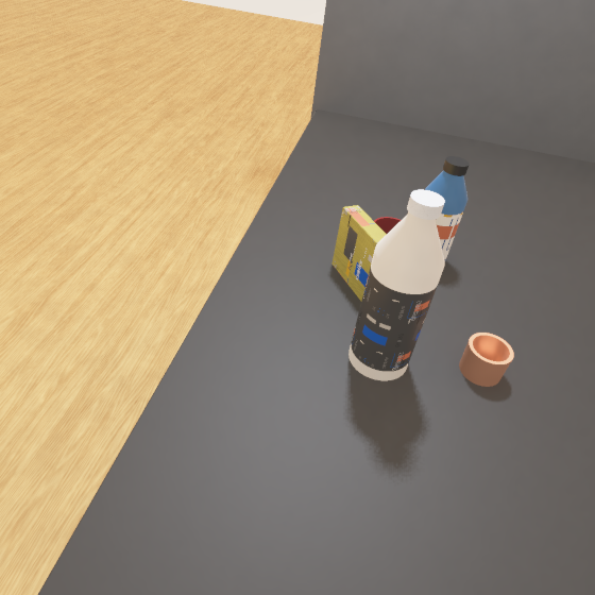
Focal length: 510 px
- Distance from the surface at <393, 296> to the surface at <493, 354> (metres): 0.180m
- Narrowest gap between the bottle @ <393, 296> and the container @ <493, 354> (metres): 0.059m
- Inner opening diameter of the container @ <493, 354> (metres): 0.040m
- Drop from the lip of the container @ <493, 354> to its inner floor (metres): 0.034m
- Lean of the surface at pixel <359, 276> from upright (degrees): 0 degrees
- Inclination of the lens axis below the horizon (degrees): 39 degrees
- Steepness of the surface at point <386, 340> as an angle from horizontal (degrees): 90 degrees
